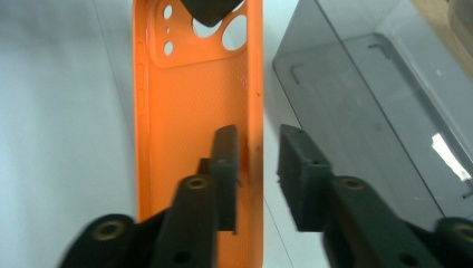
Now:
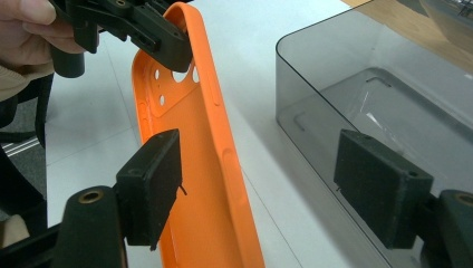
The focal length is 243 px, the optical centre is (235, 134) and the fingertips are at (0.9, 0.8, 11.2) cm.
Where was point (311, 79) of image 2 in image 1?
[319, 30]
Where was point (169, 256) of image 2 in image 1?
[145, 189]
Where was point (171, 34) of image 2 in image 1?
out of view
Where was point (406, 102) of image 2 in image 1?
[398, 78]
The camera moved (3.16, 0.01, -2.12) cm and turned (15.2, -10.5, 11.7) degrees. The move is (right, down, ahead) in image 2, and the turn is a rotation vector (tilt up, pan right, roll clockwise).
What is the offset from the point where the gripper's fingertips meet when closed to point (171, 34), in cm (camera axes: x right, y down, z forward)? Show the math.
In image 1: out of view, so can't triangulate
Depth by eye: about 14.2 cm
Right of the camera = (x - centre x) * depth / focal length = (171 - 235) * 14.2 / 243 = -3.7 cm
Down from the camera = (y - centre y) * depth / focal length = (34 - 134) * 14.2 / 243 = -5.8 cm
From the fingertips = (right, down, depth) - fingertips = (-3.7, -5.8, 14.2) - (0.9, 0.8, 11.2) = (-4.6, -6.6, 3.0) cm
Between the fingers? no
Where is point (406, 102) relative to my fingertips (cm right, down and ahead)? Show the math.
In image 1: (398, 78)
Lens distortion: small
With the camera's turn undone = (398, 78) rotated by (-15.2, 10.5, -11.7) degrees = (451, 100)
Parallax in x = 451 - 406 = 45 px
Pixels from centre = 451 - 235 = 216 px
Depth = (focal length * move right - pixels from centre * move ahead) / parallax = (243 * 3.16 - 216 * (-2.12)) / 45 = (767.88 - (-457.92)) / 45 = 1225.8 / 45 = 27.2 cm
Right of the camera: about 19.4 cm
Down from the camera: about -3.7 cm
From the fingertips = (right, down, depth) - fingertips = (19.4, -3.7, 27.2) - (0.9, 0.8, 11.2) = (18.5, -4.5, 16.0) cm
Between the fingers? no
